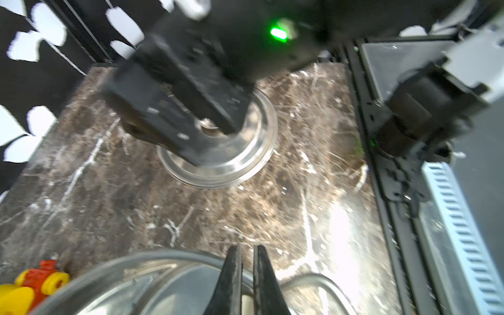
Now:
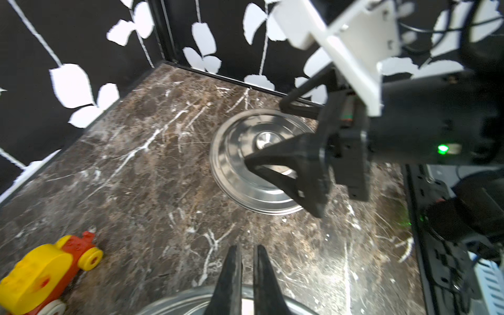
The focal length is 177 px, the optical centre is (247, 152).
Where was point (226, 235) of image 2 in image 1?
[186, 220]
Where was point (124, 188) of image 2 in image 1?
[78, 207]
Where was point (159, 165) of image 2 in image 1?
[108, 174]
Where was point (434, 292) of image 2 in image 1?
[389, 208]
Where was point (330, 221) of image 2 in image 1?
[286, 174]
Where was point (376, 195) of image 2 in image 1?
[328, 134]
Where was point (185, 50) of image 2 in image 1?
[113, 44]
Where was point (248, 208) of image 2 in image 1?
[203, 188]
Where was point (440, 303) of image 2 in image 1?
[394, 216]
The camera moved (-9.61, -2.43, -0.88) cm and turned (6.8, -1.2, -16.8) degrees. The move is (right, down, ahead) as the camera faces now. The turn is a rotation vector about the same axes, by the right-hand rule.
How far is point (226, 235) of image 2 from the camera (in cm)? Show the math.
In image 1: (186, 220)
Lens distortion: small
With the camera's turn undone = (186, 220) rotated by (-6.8, 1.2, 16.8) degrees = (166, 223)
Parallax in x = 166 − 226 = -60 px
Pixels from centre = 166 − 247 = -81 px
Depth = (focal length × move right − pixels from centre × move ahead) ÷ parallax = (177 × (-9.61) − (-81) × (-0.88)) ÷ (-60) = (-1700.97 − 71.28) ÷ (-60) = -1772.25 ÷ (-60) = 29.5 cm
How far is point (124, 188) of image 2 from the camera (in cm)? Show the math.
In image 1: (78, 207)
Lens distortion: small
With the camera's turn undone = (78, 207) rotated by (-6.8, 1.2, 16.8) degrees = (69, 177)
Parallax in x = 69 − 124 = -55 px
Pixels from centre = 69 − 247 = -178 px
Depth = (focal length × move right − pixels from centre × move ahead) ÷ parallax = (177 × (-9.61) − (-178) × (-0.88)) ÷ (-55) = (-1700.97 − 156.64) ÷ (-55) = -1857.61 ÷ (-55) = 33.8 cm
